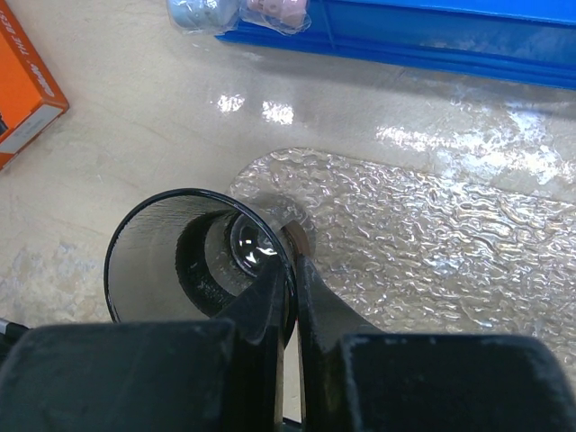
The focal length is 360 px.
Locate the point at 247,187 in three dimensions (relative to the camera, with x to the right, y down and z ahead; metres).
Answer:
(-0.034, -0.024, 0.248)

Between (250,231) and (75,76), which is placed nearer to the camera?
(250,231)

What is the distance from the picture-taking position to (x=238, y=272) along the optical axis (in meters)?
0.207

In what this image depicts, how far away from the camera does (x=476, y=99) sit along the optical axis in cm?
21.3

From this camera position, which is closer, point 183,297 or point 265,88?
point 183,297

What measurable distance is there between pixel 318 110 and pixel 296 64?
0.034 metres

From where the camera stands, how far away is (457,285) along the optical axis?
0.737 ft

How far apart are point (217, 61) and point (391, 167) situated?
0.141 meters

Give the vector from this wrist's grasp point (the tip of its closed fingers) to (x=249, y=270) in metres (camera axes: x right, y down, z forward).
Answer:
(-0.026, 0.011, 0.061)

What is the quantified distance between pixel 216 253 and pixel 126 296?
58mm

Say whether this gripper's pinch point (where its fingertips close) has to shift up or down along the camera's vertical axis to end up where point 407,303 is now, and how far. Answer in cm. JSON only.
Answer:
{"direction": "down", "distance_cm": 3.6}

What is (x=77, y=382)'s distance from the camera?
0.031 metres

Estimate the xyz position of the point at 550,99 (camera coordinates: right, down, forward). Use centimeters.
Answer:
(15.0, -7.2, 20.5)

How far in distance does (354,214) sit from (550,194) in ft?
0.384

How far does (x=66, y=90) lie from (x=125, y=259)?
0.666 feet

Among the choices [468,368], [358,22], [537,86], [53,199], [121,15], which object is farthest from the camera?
[53,199]

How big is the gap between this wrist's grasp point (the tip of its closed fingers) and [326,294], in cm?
5.0

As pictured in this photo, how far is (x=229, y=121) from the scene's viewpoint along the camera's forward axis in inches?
9.76

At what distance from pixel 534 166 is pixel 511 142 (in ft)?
0.063

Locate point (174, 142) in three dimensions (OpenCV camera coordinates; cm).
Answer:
(-8.8, -5.8, 25.8)

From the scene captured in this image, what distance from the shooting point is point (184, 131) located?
0.256 meters

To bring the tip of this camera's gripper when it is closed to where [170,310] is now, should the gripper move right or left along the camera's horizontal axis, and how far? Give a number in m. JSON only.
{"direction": "left", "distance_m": 0.058}

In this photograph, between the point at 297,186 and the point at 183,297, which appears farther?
the point at 297,186

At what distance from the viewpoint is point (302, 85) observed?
0.235 m

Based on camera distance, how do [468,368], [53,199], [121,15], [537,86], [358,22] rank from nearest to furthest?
[468,368] < [358,22] < [537,86] < [121,15] < [53,199]

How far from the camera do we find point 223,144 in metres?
0.250

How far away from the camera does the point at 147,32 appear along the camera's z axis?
0.838 ft
